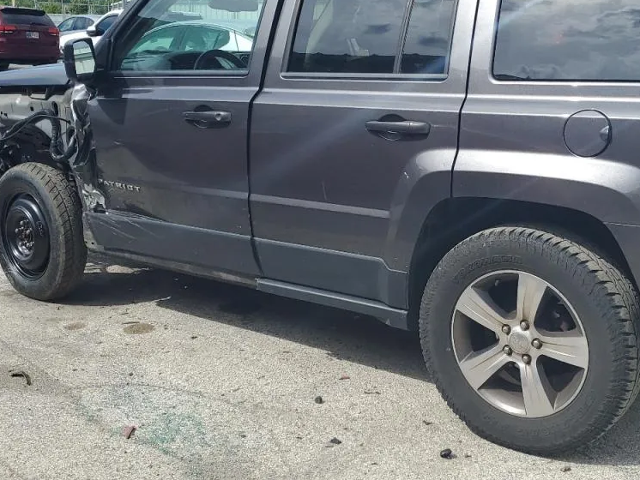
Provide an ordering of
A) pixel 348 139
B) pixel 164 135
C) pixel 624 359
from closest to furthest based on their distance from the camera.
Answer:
pixel 624 359 → pixel 348 139 → pixel 164 135

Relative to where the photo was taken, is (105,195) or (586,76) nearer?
(586,76)

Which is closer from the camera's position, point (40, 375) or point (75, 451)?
point (75, 451)

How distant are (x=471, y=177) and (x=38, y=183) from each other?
2841 millimetres

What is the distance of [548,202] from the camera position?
3.06 meters

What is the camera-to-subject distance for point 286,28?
3.95m

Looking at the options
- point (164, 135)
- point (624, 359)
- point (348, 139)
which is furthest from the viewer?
point (164, 135)

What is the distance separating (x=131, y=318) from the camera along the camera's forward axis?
4953 mm

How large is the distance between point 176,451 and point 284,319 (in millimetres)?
1547

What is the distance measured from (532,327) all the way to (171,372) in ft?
5.94

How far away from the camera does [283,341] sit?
4.54m

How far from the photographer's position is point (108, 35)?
15.3ft

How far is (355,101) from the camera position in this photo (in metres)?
3.61

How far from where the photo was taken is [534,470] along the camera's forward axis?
3.21 m

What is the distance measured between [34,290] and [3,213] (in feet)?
1.78

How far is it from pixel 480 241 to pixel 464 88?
606 millimetres

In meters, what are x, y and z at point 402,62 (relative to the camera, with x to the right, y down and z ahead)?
(0.35, -0.75, 3.53)

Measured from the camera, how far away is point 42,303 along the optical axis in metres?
5.23

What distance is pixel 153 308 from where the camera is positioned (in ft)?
16.8

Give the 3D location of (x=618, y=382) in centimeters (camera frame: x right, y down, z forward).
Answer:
(107, 51, 303)

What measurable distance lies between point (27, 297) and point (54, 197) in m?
0.70

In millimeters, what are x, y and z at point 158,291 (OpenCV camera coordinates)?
(-998, 315, 5443)

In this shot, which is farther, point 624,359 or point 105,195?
point 105,195
